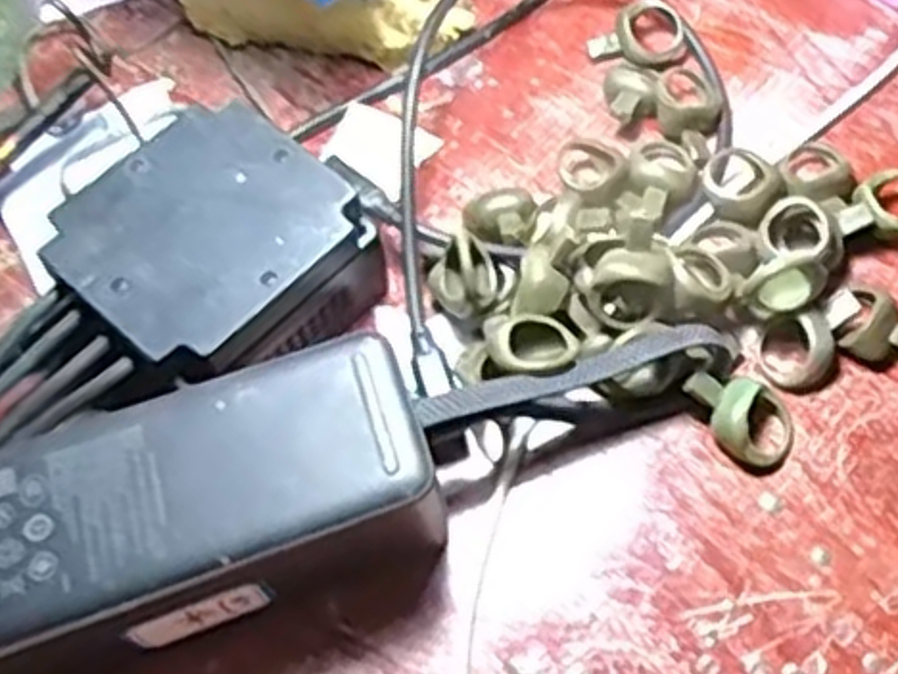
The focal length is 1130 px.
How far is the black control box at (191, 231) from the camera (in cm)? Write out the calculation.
Opposite edges: (119, 348), (345, 179)
Physical span: about 8.9 cm
Apparent span = sqrt((345 - 119)^2 + (348 - 179)^2) = 282 px
Depth = focal length * physical span / apparent span = 1130 * 8.9 / 282 = 35.7 cm
